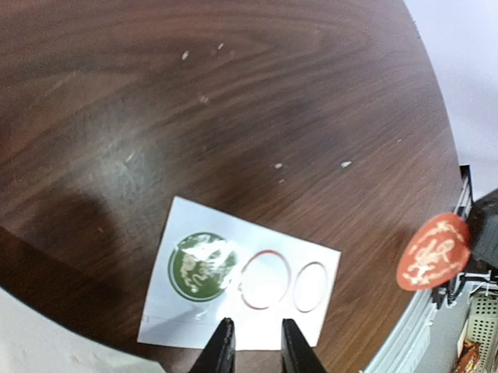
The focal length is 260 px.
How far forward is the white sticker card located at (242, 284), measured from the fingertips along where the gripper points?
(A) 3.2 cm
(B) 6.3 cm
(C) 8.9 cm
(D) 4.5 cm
(A)
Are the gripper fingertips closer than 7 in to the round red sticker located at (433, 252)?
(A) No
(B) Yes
(B)
